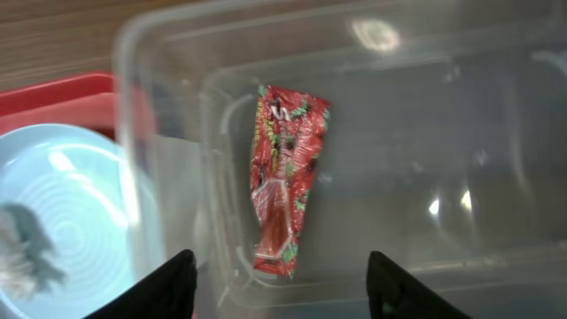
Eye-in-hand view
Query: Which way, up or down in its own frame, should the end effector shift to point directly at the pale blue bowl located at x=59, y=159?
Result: down
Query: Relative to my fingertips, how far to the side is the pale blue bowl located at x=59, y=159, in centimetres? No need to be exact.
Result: 18 cm to the left
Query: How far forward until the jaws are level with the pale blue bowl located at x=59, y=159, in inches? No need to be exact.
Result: about 5 in
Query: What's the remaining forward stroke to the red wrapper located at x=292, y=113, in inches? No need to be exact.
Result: about 5 in
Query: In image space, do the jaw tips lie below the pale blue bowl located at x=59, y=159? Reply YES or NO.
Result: YES
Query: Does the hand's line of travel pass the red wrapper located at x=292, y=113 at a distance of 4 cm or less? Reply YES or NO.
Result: YES
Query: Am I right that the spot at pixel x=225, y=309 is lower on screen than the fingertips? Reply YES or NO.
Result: YES
